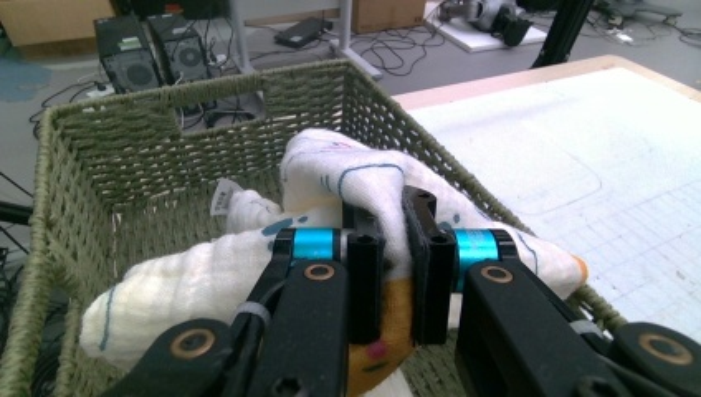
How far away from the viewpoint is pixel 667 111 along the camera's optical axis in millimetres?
565

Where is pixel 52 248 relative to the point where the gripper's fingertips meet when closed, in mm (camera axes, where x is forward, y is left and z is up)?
(76, 168, -21)

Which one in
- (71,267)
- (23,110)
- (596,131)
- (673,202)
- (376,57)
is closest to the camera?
(71,267)

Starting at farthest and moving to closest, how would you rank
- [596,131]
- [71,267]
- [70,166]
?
1. [596,131]
2. [70,166]
3. [71,267]

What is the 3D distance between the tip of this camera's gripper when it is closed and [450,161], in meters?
0.148

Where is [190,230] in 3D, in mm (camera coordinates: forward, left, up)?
(328, 145, -31)

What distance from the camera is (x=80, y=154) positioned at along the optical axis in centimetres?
29.0

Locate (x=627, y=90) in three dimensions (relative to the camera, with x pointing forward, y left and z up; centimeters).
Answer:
(61.3, -48.1, 18.5)

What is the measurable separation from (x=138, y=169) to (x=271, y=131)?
0.128 metres

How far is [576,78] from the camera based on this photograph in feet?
2.074

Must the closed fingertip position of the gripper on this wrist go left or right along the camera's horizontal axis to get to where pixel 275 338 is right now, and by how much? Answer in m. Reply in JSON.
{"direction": "left", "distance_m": 0.022}

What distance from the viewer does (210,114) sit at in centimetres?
152.5

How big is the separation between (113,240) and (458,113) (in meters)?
0.452

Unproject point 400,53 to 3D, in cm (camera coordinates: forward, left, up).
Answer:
(218.4, -31.7, 87.6)

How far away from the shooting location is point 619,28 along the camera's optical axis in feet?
9.152

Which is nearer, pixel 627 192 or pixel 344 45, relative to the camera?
pixel 627 192

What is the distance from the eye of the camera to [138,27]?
139.2 centimetres

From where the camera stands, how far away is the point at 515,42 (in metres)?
2.317

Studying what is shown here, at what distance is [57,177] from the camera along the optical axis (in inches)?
9.29

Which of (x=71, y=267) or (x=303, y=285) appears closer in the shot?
(x=303, y=285)

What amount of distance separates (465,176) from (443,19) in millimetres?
2701

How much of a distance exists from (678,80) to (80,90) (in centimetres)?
333.1

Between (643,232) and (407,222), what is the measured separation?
1.324 feet

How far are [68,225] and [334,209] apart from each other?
20.8 centimetres

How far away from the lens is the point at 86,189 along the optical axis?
0.288m

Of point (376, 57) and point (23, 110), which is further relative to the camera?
point (376, 57)

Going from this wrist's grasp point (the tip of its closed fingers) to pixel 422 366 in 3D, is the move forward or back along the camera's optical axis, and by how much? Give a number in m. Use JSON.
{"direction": "forward", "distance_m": 0.143}
